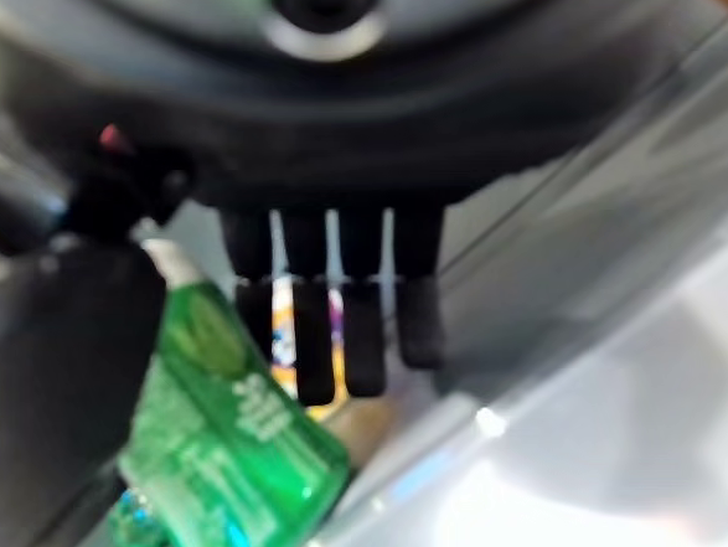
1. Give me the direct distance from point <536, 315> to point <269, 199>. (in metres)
0.07
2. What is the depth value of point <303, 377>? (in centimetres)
11
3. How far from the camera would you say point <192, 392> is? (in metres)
0.09
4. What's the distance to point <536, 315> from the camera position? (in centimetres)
9
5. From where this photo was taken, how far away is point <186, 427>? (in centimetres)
8
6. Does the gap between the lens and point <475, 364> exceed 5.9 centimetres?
yes
